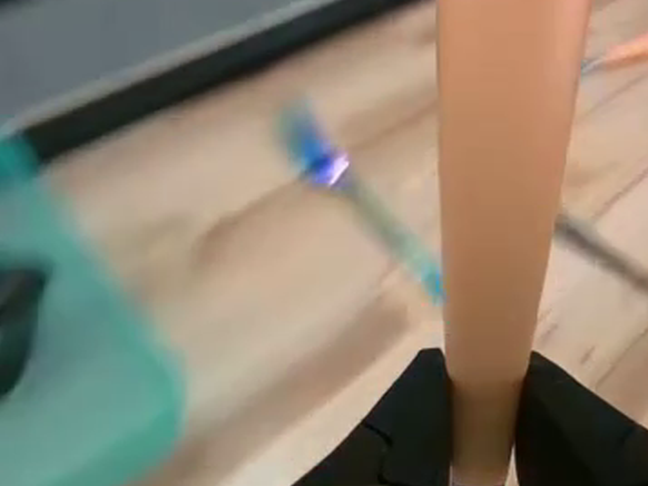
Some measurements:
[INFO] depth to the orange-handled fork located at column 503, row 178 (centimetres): 7.3
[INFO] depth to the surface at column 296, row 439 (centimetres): 31.2
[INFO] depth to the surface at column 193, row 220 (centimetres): 38.4
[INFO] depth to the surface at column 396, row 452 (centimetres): 6.6
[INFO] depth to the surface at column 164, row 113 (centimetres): 42.9
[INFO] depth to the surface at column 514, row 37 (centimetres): 6.6
